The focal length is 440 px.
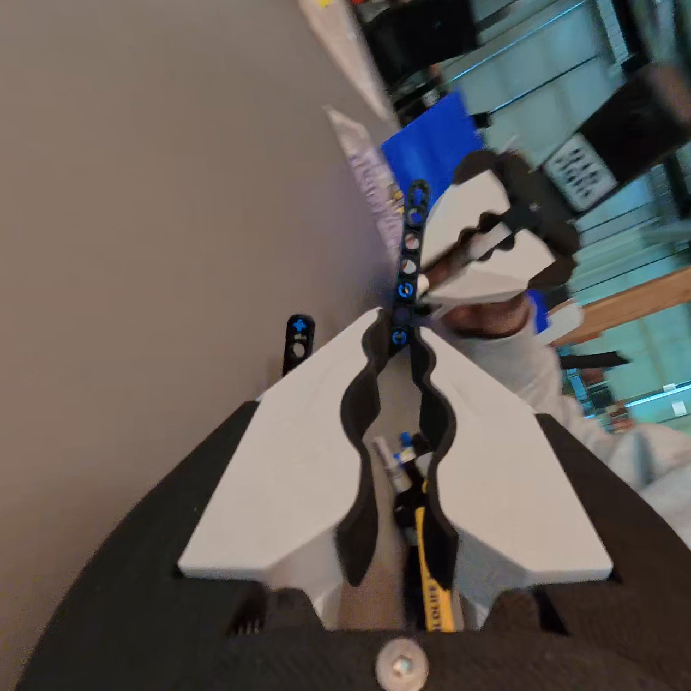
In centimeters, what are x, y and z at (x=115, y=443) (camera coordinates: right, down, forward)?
(-5.3, 2.4, 11.4)

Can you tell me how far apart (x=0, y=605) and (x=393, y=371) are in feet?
0.742

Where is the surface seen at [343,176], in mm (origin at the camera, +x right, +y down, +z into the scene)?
(5, -130, 354)

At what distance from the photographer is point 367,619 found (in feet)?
0.540

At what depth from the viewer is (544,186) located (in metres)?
0.268

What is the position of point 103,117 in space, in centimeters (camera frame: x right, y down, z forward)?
(-7.3, -7.1, 15.6)

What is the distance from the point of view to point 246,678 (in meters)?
0.049

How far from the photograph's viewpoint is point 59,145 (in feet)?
0.450

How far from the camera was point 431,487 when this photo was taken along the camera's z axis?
7.5cm

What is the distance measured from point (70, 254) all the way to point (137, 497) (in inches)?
2.51

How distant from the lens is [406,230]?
5.87 inches

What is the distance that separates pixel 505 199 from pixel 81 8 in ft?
0.625

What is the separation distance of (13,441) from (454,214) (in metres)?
0.178

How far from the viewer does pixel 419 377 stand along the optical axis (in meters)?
0.126

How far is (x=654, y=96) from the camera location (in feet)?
0.680

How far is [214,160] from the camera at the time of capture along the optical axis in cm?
20.1
